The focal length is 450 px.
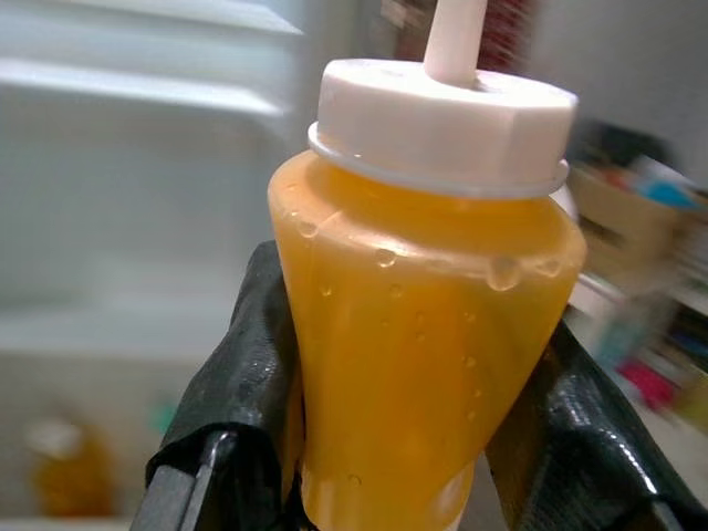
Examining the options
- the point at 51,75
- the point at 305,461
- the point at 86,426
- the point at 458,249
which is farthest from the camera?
the point at 86,426

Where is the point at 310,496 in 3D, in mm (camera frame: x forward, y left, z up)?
(79, 7, -43)

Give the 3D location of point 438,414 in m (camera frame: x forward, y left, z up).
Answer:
(0.063, -0.013, -0.022)

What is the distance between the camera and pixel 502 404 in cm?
6.5

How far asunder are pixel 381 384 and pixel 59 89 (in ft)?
0.887

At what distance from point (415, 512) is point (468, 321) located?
1.62 inches

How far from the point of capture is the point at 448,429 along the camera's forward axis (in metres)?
0.065

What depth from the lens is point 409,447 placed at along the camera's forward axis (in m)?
0.067

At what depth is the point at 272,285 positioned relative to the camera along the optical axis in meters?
0.071

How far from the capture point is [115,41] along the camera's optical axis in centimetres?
24.7

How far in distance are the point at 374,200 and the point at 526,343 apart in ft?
0.093

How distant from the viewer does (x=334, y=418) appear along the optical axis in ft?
0.221

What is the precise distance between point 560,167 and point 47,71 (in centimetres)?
27.9

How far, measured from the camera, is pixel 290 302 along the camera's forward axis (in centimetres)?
6.5

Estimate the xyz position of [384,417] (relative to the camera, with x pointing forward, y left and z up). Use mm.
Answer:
(64, -5, -23)

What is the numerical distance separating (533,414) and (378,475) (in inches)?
1.05

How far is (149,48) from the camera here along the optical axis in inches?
9.83

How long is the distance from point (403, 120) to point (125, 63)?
0.839ft

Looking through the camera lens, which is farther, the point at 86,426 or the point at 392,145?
the point at 86,426

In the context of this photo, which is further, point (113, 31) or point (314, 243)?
point (113, 31)

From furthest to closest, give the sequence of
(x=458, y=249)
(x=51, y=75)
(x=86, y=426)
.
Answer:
1. (x=86, y=426)
2. (x=51, y=75)
3. (x=458, y=249)

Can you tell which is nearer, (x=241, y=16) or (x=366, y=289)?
(x=366, y=289)

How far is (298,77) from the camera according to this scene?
0.824ft
